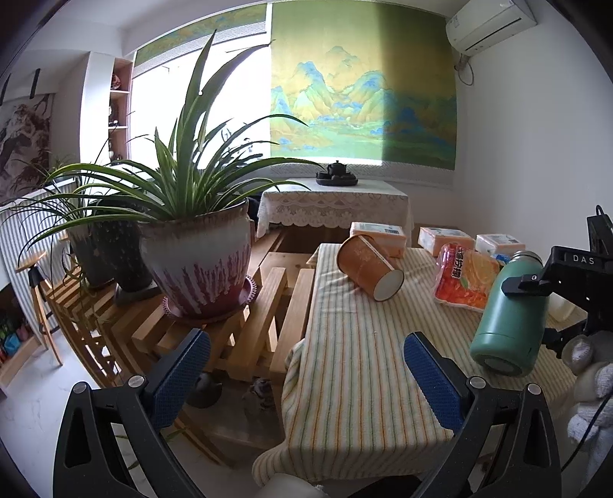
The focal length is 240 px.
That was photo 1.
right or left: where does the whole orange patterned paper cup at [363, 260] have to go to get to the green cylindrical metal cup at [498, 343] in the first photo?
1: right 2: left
1
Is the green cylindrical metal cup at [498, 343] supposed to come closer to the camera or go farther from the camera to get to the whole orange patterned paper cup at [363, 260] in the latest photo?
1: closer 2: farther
2
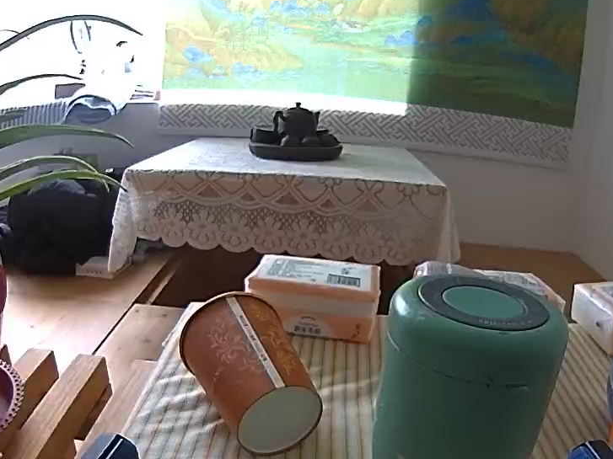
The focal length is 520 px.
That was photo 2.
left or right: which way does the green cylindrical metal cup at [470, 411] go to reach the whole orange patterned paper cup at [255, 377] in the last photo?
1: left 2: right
1
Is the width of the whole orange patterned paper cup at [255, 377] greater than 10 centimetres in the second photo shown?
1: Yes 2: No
2
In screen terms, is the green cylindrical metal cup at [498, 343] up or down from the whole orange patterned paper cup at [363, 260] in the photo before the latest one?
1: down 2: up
1
